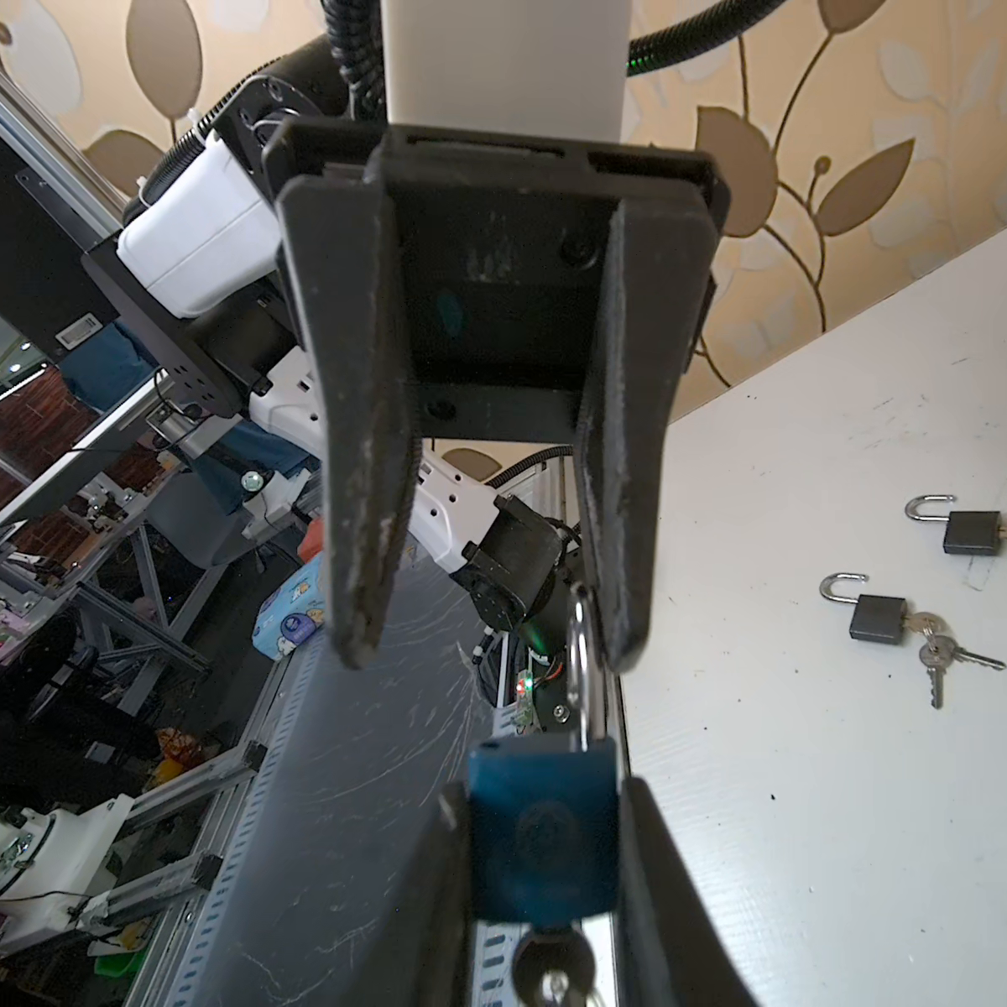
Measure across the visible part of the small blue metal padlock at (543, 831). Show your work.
Actual span ≈ 2.9 cm
Edges: (541, 735), (545, 927)
Span in pixels = √((545 − 541)² + (927 − 735)²) = 192 px
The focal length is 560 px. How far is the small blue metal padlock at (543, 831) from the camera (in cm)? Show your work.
Depth = focal length × actual span / span in pixels = 560 × 2.9 / 192 = 8.5 cm
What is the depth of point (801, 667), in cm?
39.7
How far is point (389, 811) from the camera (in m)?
0.54
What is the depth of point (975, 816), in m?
0.29
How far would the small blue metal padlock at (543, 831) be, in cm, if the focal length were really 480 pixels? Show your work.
Depth = focal length × actual span / span in pixels = 480 × 2.9 / 192 = 7.2 cm
